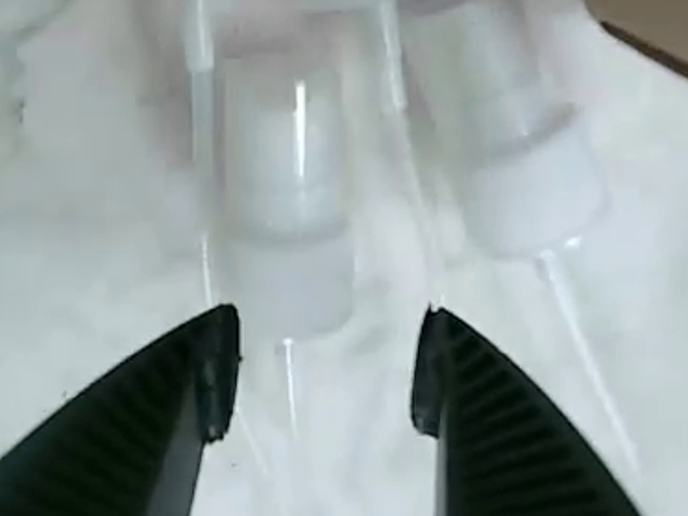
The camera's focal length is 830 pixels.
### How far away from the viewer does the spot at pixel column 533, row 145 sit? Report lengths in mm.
About 133 mm from the camera.

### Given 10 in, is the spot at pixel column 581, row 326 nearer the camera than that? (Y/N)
Y

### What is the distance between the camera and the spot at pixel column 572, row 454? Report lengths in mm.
About 102 mm from the camera.

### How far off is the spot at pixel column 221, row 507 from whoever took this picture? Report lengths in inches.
About 7.4 in.

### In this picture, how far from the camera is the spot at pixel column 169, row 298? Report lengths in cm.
Somewhere near 16.4 cm.

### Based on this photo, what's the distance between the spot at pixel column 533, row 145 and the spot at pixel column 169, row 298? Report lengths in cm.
Somewhere around 7.6 cm.

